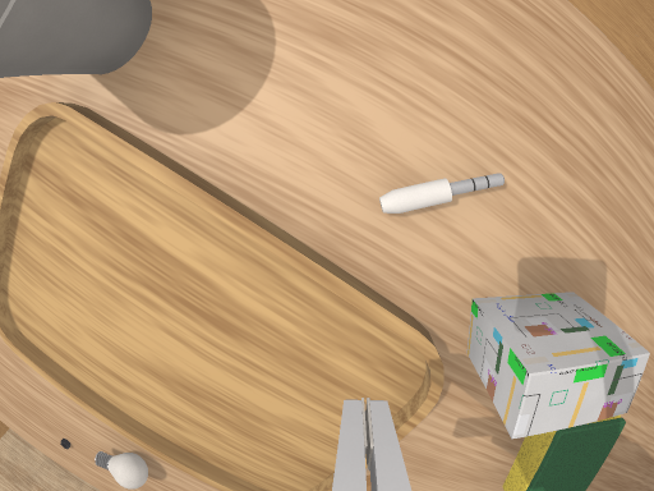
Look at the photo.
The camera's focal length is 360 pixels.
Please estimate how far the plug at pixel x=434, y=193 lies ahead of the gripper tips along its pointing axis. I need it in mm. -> 77 millimeters more.
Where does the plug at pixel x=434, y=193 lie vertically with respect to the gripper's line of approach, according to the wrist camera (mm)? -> The plug at pixel x=434, y=193 is 60 millimeters up.
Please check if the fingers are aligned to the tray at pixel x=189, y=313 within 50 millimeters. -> no
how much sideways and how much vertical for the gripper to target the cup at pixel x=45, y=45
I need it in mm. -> Translate 118 millimeters to the left and 133 millimeters up.
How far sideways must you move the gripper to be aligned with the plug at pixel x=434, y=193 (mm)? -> Something like 35 millimeters to the right.
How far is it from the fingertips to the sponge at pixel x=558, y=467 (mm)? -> Close to 189 millimeters.
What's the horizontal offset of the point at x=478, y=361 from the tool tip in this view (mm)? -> About 67 millimeters to the right.
